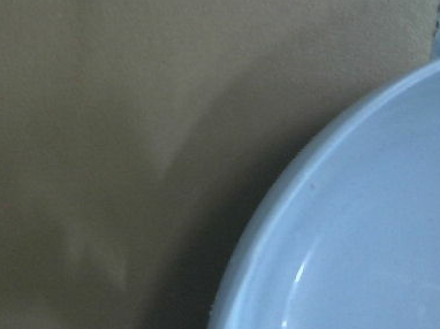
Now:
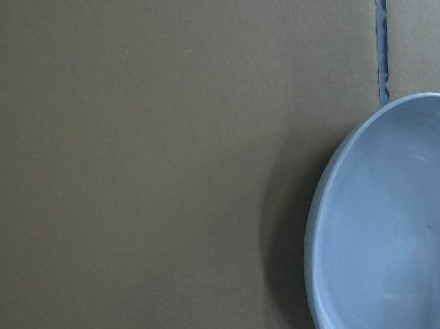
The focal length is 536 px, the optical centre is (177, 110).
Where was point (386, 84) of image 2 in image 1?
out of view
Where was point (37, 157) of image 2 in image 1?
out of view
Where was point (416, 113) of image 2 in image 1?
out of view
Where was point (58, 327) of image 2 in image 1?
out of view
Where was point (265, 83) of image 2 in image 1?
out of view
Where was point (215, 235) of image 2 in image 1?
[21, 279]
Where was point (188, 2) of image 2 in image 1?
out of view
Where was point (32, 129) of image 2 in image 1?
out of view
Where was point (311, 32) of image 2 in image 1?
out of view
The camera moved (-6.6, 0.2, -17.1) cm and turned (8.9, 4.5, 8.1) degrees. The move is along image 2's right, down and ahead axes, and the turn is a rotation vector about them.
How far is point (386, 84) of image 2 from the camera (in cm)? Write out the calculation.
Match in image 1: out of view, so can't triangulate
Estimated depth ~ 36.4 cm
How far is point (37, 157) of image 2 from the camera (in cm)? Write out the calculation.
Match in image 1: out of view, so can't triangulate
Estimated depth ~ 25.9 cm
